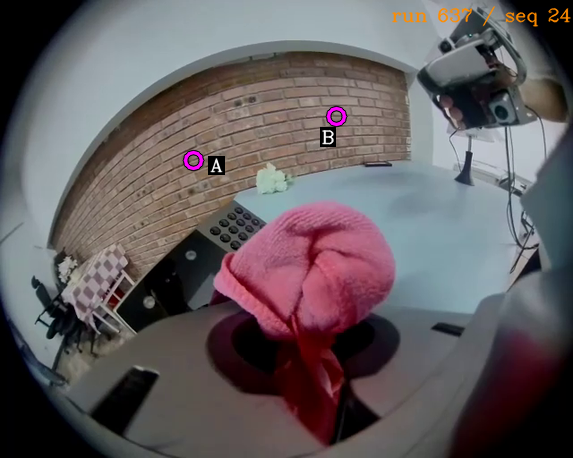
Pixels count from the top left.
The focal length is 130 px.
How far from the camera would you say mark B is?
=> approx. 23.6 inches
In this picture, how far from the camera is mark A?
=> approx. 22.4 inches
